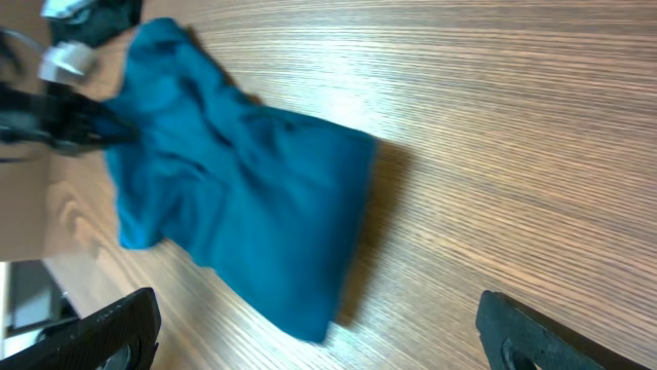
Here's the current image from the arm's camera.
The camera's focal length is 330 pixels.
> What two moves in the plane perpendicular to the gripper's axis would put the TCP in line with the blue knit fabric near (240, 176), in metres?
left: 0.078m, down: 0.048m
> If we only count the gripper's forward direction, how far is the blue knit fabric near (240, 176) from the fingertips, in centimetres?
20.7cm
